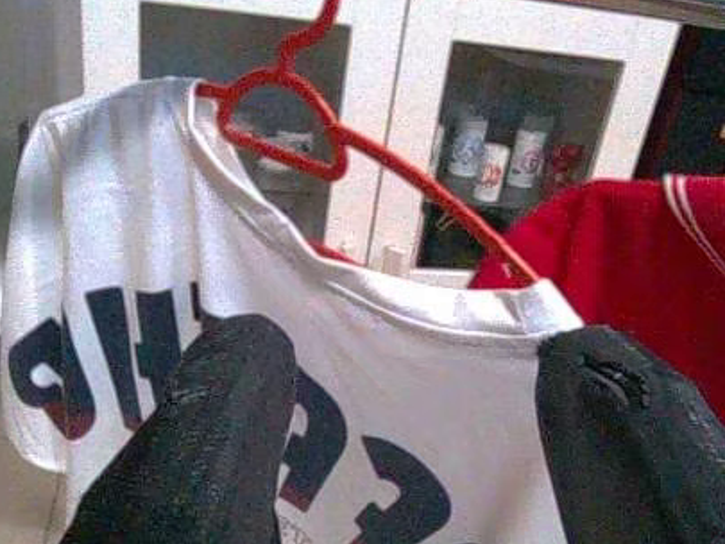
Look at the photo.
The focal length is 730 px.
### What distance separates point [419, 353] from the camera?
Approximately 0.327 meters

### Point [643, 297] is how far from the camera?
Approximately 0.330 meters

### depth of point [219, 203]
Approximately 0.369 meters

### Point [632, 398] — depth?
Approximately 0.076 meters

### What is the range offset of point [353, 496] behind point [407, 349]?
Approximately 0.057 meters

